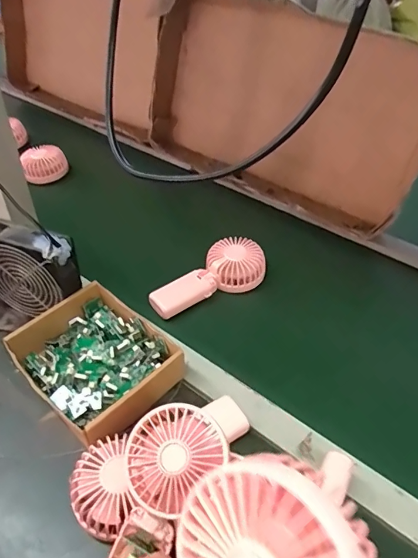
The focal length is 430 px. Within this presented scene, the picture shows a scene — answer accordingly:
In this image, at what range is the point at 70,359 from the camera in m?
0.509

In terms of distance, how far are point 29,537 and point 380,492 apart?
336mm

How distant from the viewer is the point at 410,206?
90.2 centimetres

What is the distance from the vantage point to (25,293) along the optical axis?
0.548 meters

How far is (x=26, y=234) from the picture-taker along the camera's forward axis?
52.1cm

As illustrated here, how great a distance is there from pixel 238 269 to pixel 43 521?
0.377 m

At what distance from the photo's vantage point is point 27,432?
1.524 feet

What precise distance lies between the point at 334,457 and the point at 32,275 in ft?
1.286

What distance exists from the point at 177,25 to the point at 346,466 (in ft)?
2.511

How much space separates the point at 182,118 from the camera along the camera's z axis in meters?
0.902

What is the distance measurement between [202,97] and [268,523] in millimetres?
805

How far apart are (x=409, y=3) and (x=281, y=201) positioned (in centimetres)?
206.1

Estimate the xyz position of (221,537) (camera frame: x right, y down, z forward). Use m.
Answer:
(0.006, 0.118, 0.197)

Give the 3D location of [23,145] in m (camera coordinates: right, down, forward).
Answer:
(-0.391, -0.280, 0.905)

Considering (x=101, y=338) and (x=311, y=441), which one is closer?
(x=311, y=441)

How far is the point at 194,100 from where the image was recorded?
0.863 metres

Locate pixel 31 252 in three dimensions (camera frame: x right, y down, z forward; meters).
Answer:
(-0.204, -0.030, 0.492)

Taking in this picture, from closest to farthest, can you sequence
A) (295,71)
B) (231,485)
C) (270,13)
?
1. (231,485)
2. (270,13)
3. (295,71)

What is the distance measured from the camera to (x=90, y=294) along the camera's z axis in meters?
0.548

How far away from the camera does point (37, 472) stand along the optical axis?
43.6 cm

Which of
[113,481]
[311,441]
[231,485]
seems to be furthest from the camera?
[311,441]

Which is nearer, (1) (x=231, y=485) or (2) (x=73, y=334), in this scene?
(1) (x=231, y=485)
